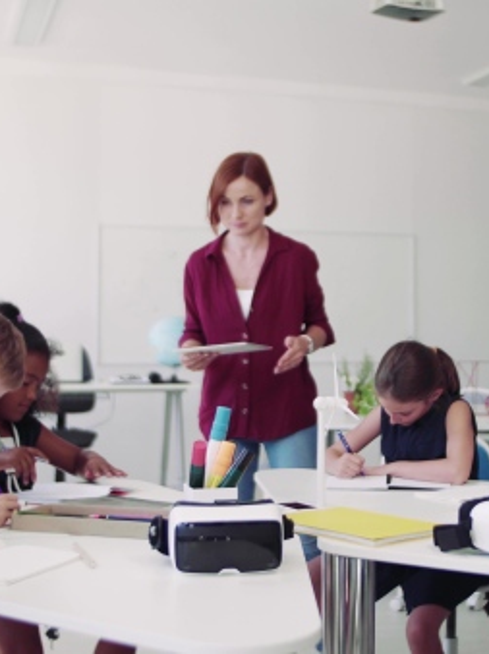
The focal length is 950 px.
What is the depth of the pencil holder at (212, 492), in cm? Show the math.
Opposite edges: (182, 492), (237, 496)
True size ≈ 10.5 cm
Apparent size = √((237 − 182)² + (496 − 492)²) = 55 px
Distance = focal length × true size / apparent size = 950 × 10.5 / 55 = 181.4 cm
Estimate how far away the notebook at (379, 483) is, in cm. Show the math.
Opposite edges: (325, 483), (449, 484)
True size ≈ 27.9 cm
Apparent size = √((449 − 325)² + (484 − 483)²) = 124 px
Distance = focal length × true size / apparent size = 950 × 27.9 / 124 = 213.8 cm
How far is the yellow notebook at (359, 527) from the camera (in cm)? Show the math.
Opposite edges: (286, 516), (431, 534)
True size ≈ 23.5 cm
Apparent size = √((431 − 286)² + (534 − 516)²) = 146 px
Distance = focal length × true size / apparent size = 950 × 23.5 / 146 = 152.9 cm
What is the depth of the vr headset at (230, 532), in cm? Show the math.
Opposite edges: (148, 538), (293, 535)
True size ≈ 19.4 cm
Apparent size = √((293 − 148)² + (538 − 535)²) = 145 px
Distance = focal length × true size / apparent size = 950 × 19.4 / 145 = 127.1 cm
